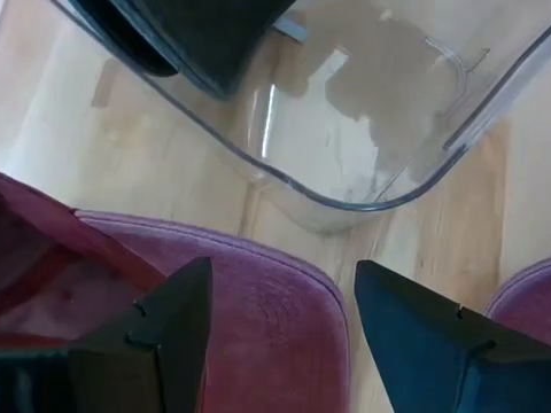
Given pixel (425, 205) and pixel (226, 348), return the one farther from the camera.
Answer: pixel (425, 205)
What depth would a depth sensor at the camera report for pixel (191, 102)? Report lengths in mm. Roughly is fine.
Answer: 241 mm
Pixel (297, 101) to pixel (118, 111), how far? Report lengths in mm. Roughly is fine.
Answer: 119 mm
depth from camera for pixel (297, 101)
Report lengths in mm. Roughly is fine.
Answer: 237 mm
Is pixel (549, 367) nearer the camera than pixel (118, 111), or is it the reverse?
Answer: pixel (549, 367)
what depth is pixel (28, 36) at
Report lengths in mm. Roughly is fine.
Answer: 262 mm
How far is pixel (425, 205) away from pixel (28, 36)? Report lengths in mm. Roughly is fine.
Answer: 298 mm
